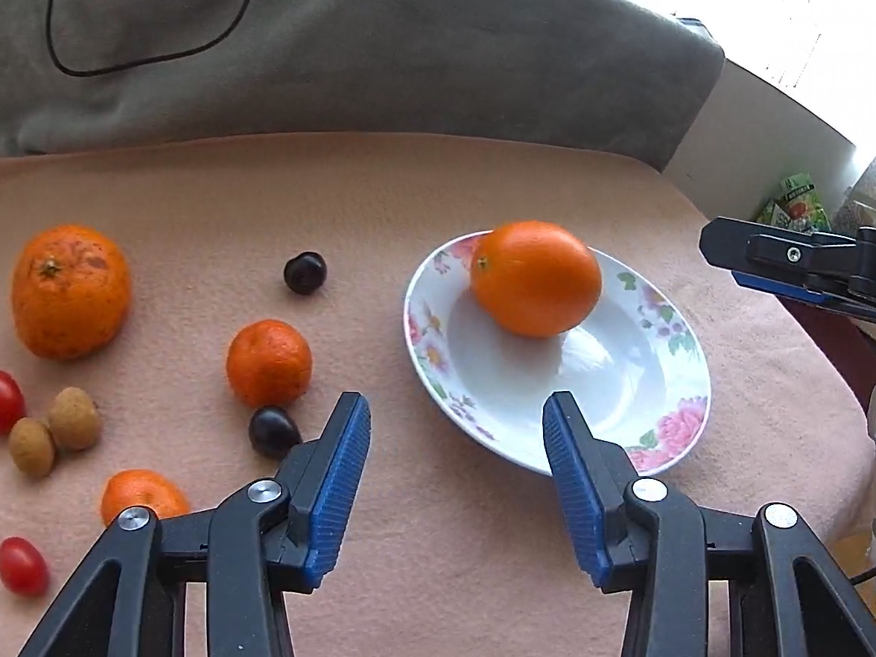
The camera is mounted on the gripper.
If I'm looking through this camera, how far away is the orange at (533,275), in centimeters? 22.9 centimeters
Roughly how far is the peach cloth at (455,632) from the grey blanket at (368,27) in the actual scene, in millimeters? 365 millimeters
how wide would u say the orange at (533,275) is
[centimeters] 6.9 centimeters
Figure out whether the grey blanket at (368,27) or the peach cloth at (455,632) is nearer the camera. the peach cloth
